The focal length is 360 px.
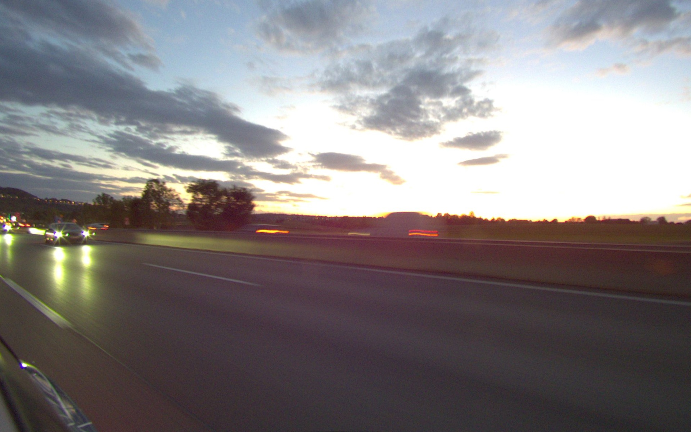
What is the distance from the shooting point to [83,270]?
11.2 meters

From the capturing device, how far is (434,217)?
23.6 metres

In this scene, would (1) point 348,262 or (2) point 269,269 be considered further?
(1) point 348,262

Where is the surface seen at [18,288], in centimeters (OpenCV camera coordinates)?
(-729, 163, 813)

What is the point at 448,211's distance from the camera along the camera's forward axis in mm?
23385

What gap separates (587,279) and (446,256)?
324cm

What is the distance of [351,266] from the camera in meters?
11.4

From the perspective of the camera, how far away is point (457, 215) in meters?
24.1

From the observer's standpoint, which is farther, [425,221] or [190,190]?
[190,190]

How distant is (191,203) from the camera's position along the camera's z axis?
68.9 m

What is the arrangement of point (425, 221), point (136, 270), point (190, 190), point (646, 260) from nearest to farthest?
point (646, 260) → point (136, 270) → point (425, 221) → point (190, 190)

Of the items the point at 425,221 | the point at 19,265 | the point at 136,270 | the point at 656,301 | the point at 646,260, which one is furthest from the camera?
the point at 425,221

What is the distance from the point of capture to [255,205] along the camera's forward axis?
5699cm

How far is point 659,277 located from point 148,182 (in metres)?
83.3

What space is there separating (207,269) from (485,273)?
8046mm

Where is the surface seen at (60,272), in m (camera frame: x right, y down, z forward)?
(-8.37, 1.69, 10.73)

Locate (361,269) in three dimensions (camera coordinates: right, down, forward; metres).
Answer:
(0.64, 1.59, 10.78)

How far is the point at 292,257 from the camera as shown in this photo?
13710 millimetres

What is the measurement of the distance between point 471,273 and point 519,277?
114 cm

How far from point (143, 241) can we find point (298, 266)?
16712mm

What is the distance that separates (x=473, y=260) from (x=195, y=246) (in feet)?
48.6

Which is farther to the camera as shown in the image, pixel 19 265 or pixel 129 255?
pixel 129 255

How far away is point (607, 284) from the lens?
7.35 meters
